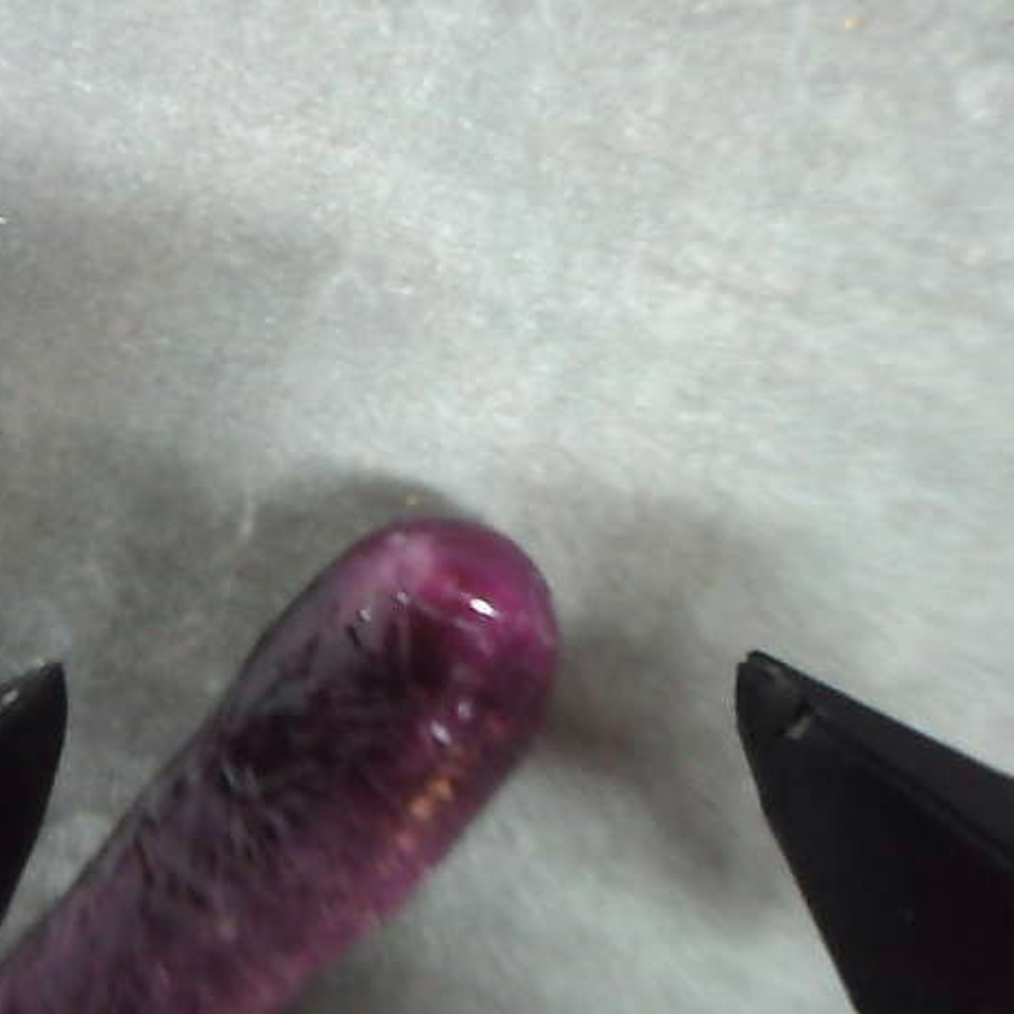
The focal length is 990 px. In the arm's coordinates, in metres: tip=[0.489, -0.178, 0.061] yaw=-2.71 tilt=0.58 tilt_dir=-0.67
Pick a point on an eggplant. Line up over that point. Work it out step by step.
Eggplant: pixel (345, 817)
Where the gripper would land: (430, 685)
Error right in the picture ~ -0.013 m
Error up in the picture ~ -0.018 m
Picture right, in the arm's axes = (cos(yaw), sin(yaw)) = (cos(-2.71), sin(-2.71)) = (-0.908, -0.418)
Picture up, in the arm's axes = (-sin(yaw), cos(yaw)) = (0.418, -0.908)
Move = error right * picture right + error up * picture up = -0.013 * (-0.908, -0.418) + (-0.018) * (0.418, -0.908) = (0.004, 0.022) m
Goal = tip + move = (0.489, -0.178) + (0.004, 0.022) = (0.493, -0.156) m
Distance to move = sqrt(0.004**2 + 0.022**2) = 0.022 m
Lined up before the move (within 0.02 m)? 0.022 >= 0.02, so no
